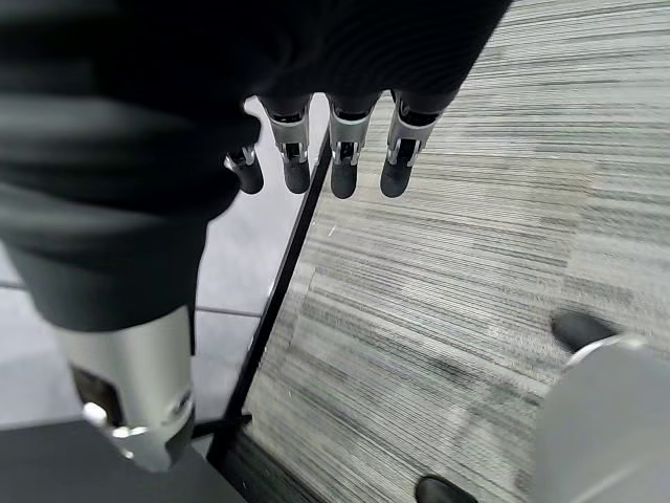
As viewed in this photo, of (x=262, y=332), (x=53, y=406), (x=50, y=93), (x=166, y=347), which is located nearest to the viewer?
(x=50, y=93)

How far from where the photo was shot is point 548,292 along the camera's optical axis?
54.2 centimetres

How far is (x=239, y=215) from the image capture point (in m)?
0.67

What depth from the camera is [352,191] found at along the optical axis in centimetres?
19.6

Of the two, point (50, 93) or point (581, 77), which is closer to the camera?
point (50, 93)

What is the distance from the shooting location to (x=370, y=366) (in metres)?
0.67

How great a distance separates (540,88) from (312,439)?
81.6 centimetres

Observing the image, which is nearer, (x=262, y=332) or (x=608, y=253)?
(x=608, y=253)

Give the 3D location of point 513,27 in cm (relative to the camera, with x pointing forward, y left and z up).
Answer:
(65.8, -38.6, 47.3)

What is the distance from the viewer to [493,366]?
1.829ft

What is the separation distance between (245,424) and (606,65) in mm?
1022

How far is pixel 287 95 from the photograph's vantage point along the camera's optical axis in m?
0.09

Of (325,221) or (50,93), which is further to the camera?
(325,221)

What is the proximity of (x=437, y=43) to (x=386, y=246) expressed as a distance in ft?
2.11

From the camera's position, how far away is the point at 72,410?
1.664 feet

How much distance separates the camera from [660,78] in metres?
0.52

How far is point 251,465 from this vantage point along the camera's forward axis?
76.1 cm

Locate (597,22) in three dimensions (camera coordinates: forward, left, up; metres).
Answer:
(0.583, -0.498, 0.435)

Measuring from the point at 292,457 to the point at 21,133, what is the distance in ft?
2.62

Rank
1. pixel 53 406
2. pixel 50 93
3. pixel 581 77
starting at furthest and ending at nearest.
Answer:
pixel 581 77, pixel 53 406, pixel 50 93

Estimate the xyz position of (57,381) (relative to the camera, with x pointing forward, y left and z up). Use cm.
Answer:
(48.1, 38.2, -16.9)

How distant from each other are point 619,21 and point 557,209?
354 millimetres
